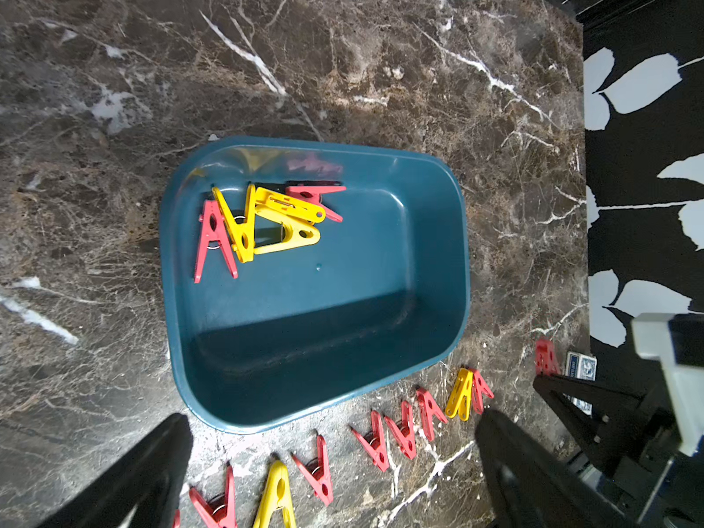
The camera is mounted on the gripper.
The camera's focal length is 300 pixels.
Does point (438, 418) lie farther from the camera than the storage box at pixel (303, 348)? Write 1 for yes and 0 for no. 1
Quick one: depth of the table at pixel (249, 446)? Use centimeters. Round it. 24 cm
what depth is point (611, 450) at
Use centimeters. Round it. 27 cm
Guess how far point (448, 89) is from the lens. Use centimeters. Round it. 36 cm
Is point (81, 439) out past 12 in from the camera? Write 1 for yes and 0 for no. 0
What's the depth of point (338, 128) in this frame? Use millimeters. 277 mm
